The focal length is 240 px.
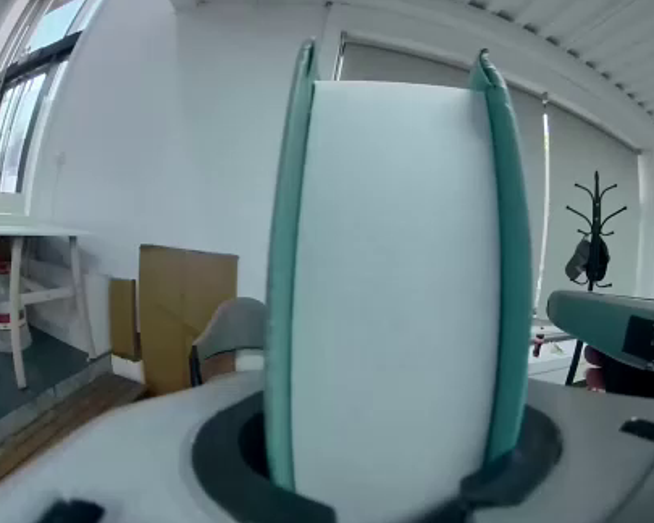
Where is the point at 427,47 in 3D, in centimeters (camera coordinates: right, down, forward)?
(65.5, -153.7, 125.7)

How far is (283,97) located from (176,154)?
2.341 feet

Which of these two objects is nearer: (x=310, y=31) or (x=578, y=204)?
(x=310, y=31)

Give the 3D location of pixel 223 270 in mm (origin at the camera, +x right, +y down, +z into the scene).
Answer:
(-573, 53, 1336)

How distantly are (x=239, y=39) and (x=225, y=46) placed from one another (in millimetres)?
103

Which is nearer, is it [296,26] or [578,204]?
[296,26]

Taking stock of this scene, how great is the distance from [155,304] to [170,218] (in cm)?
50.4

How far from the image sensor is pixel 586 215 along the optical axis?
4.544 feet

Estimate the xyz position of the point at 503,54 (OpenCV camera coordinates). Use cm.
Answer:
(125.4, -156.6, 113.3)

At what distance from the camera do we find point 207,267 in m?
1.327

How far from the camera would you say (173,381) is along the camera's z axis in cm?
138.1

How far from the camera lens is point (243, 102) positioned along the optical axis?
1.258 meters

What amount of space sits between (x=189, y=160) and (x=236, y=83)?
1.779ft

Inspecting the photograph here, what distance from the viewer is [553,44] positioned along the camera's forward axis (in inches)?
38.54

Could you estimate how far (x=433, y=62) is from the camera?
1338 mm

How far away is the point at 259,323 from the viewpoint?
1311 mm

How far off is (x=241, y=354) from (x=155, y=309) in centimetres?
57.4

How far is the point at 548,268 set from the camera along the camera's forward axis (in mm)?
1453

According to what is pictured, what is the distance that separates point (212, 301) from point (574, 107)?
10.735 feet

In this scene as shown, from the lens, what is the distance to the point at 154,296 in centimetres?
133.5
